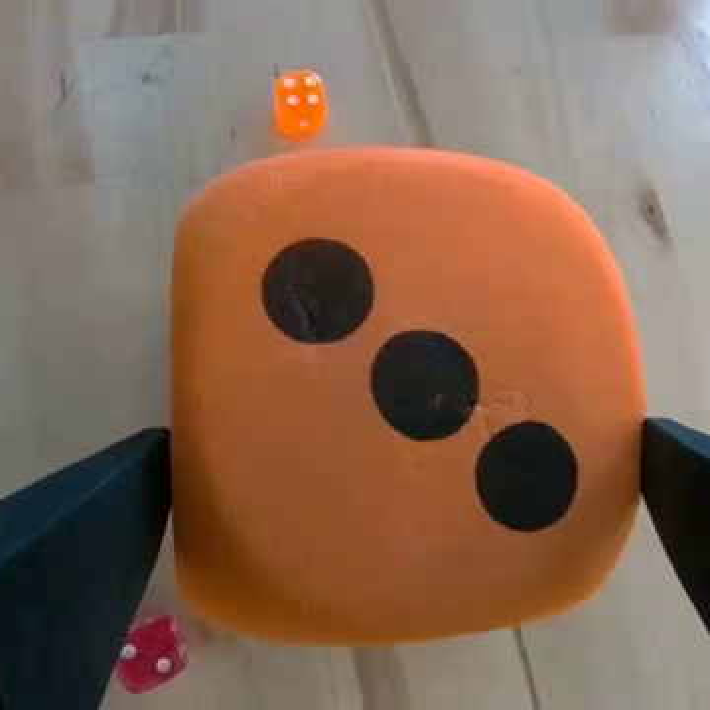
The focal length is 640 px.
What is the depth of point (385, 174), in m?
0.11
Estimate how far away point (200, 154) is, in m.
0.19
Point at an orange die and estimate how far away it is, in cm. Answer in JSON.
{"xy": [403, 395], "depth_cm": 10.2}
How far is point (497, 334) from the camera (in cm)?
10.5
